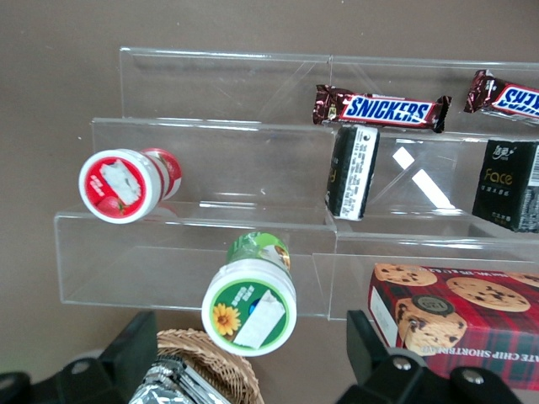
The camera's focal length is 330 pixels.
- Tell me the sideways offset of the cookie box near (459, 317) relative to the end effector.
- Just about 11.9 centimetres right.
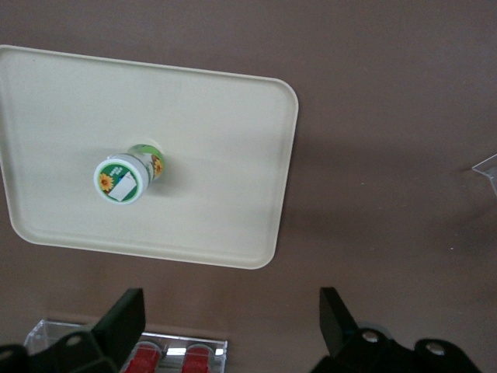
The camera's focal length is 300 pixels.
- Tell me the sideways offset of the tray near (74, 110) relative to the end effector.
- Just about 21.9 centimetres left.
